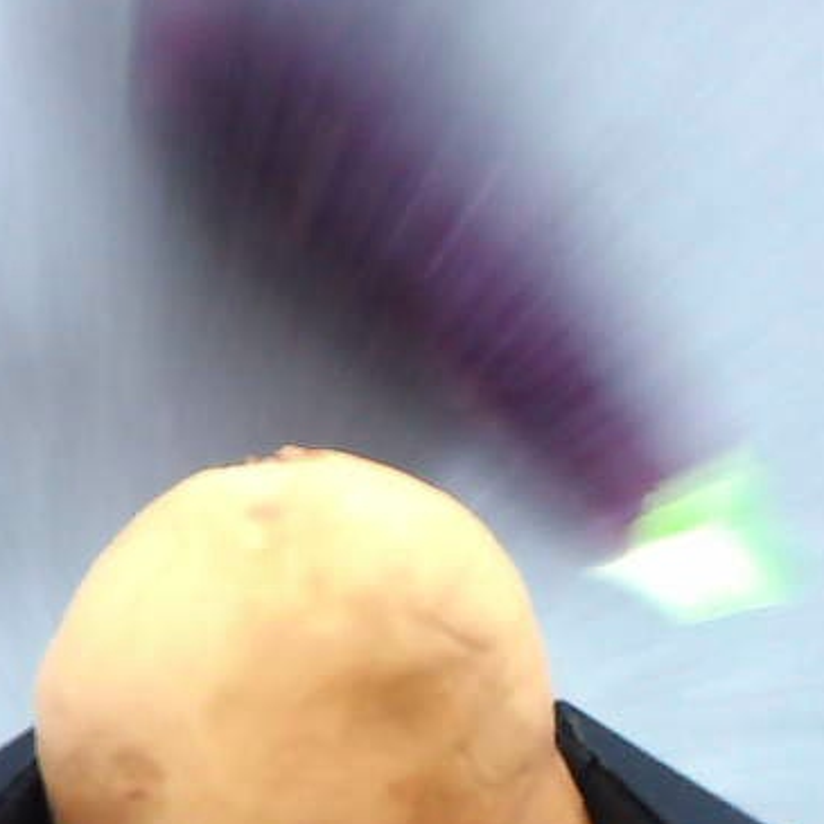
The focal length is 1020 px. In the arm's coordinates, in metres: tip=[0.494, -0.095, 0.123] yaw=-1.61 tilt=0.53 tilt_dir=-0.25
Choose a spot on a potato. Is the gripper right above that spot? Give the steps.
Potato: pixel (312, 757)
Going straight down, the gripper lands at: (314, 739)
Gap right in the image ≈ -0.005 m
Gap up in the image ≈ 0.000 m
Image right, in the arm's axes = (cos(yaw), sin(yaw)) = (cos(-1.61), sin(-1.61)) = (-0.039, -0.999)
Image up, in the arm's axes = (-sin(yaw), cos(yaw)) = (0.999, -0.039)
Move = gap right × image right + gap up × image up = -0.005 × (-0.039, -0.999) + 0.000 × (0.999, -0.039) = (0.000, 0.005) m
Target = tip + move = (0.494, -0.095) + (0.000, 0.005) = (0.494, -0.090) m
Length of the move = √(0.000² + 0.005²) = 0.005 m
Lined up (within 0.02 m)? 0.005 < 0.02, so yes
